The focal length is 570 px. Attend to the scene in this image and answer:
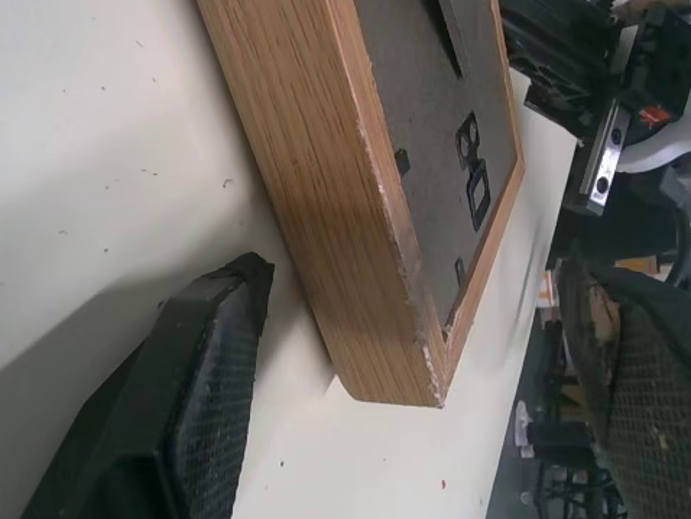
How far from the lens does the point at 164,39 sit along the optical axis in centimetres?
8.8

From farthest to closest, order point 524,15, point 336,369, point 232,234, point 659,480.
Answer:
point 524,15 > point 336,369 > point 232,234 > point 659,480

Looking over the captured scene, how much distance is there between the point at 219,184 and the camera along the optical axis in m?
0.098

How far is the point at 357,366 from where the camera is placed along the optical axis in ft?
0.409

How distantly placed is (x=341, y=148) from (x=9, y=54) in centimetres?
4.9

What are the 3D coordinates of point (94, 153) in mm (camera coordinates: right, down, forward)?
(-35, -15, 80)

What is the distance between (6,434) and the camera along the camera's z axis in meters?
0.070

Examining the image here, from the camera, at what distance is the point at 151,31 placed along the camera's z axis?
8.6 cm

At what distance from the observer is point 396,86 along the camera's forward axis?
0.107m

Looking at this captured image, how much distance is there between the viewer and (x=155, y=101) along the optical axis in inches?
3.45

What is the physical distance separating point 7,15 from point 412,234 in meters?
0.073

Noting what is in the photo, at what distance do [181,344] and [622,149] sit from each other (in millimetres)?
205

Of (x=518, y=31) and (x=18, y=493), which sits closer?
(x=18, y=493)

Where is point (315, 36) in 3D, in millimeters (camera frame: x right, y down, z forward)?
(-5, -35, 87)

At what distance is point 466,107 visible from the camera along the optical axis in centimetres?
15.6

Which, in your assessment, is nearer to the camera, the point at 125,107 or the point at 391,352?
the point at 125,107

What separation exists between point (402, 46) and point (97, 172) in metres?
0.064

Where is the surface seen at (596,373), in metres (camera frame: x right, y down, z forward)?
(0.038, 0.017, 0.086)

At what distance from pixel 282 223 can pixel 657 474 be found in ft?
0.236

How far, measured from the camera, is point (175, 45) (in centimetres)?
8.9

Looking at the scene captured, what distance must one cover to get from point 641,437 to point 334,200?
60 millimetres

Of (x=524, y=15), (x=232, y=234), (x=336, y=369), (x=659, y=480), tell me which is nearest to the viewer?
(x=659, y=480)

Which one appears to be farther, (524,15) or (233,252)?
(524,15)
